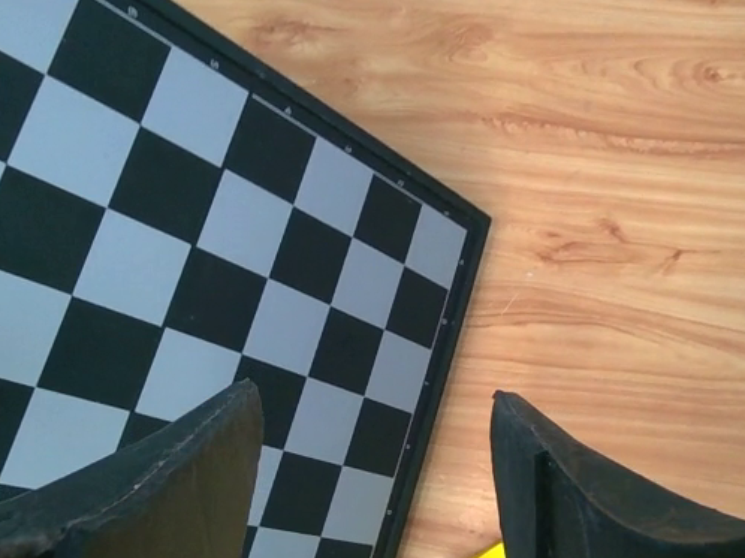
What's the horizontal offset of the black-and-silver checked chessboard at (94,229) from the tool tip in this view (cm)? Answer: left by 10.9 cm
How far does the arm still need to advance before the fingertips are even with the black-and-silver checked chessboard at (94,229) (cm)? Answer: 9.9 cm
